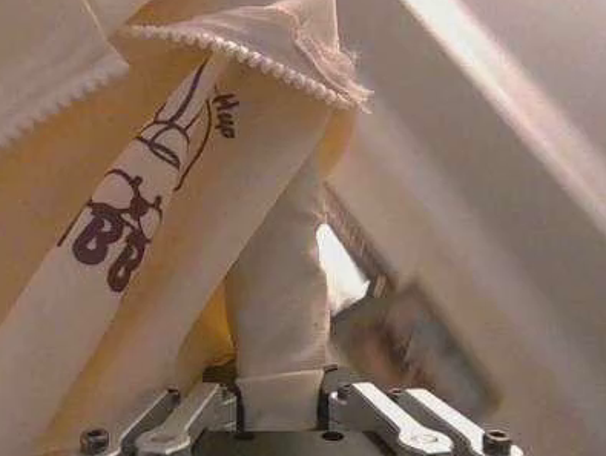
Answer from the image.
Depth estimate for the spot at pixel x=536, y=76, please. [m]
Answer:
Around 2.32 metres
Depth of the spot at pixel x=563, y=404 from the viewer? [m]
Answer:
Around 2.69 metres
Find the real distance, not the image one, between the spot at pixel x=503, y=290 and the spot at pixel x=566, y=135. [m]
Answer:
Around 0.80 metres
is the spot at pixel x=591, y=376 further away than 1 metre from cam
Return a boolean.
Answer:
True
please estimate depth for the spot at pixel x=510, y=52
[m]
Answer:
Around 2.36 metres
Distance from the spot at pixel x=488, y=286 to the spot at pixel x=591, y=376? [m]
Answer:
Around 0.57 metres
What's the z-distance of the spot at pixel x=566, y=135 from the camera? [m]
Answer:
Around 2.29 metres
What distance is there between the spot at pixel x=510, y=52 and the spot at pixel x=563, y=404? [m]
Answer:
Around 1.51 metres
